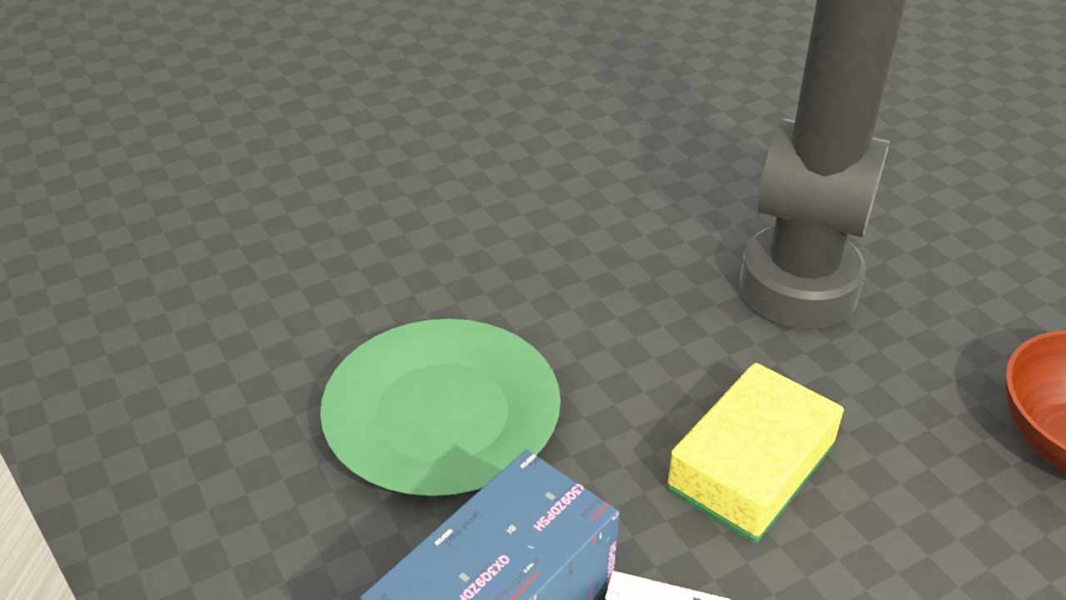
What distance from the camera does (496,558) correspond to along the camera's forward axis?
0.523 metres

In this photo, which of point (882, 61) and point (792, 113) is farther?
point (792, 113)

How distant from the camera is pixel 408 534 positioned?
2.015 ft

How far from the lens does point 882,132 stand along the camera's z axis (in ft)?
3.063

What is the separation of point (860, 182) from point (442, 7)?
588mm

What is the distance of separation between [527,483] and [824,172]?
0.282m

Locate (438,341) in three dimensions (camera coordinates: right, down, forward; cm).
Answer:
(-6.4, 2.8, 71.9)

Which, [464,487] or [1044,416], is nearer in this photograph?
[464,487]

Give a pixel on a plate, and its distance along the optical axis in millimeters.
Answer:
[439, 406], 684 millimeters

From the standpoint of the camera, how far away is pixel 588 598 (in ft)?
1.866

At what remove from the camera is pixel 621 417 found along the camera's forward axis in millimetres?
682

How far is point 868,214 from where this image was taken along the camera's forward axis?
2.225ft

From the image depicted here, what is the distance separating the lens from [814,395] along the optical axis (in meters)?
0.646

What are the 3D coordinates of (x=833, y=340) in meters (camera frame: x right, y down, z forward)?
(0.209, 0.028, 0.735)

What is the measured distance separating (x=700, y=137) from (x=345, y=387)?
412 millimetres

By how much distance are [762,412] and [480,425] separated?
176 mm

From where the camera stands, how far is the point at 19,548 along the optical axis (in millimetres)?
521

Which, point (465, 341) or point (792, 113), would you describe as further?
point (792, 113)
